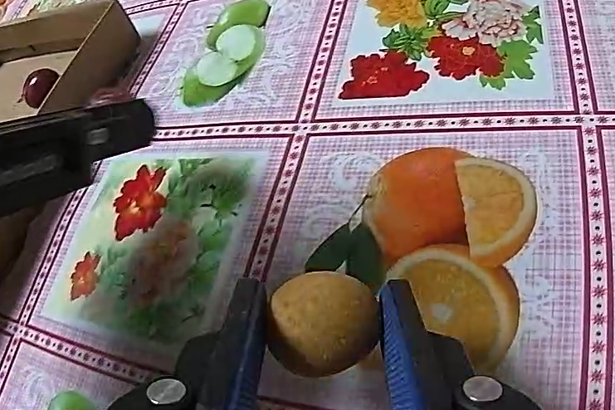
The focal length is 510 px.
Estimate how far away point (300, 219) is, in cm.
20.0
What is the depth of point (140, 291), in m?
0.203
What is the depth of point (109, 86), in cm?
30.5
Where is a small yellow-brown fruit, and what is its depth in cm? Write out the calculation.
Pixel: (321, 316)
Edge pixels: (323, 271), (323, 376)
Apparent span = 376 - 271 = 105 px
Physical span ≈ 2.5 cm
Distance from the camera = focal length × physical span / apparent span = 510 × 2.5 / 105 = 12.1 cm
